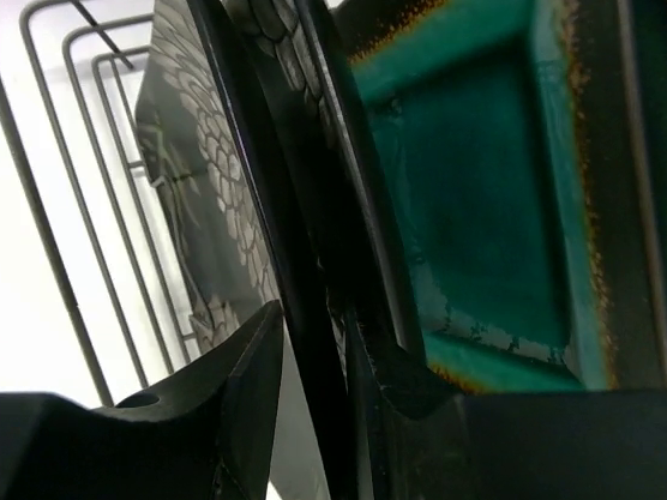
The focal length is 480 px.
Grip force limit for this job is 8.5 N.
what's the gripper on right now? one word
Plate
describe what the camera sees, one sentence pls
Black gripper fingers are at the rim of a dark plate with a scale-like pattern, with a teal-centred plate on the right and a wire rack on the left.
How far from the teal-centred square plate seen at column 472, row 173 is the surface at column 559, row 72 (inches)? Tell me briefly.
2.2 inches or so.
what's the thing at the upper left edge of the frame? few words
A wire rack
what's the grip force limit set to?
The grip force limit is 8.5 N.
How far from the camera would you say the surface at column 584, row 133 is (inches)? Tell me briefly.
About 5.1 inches.
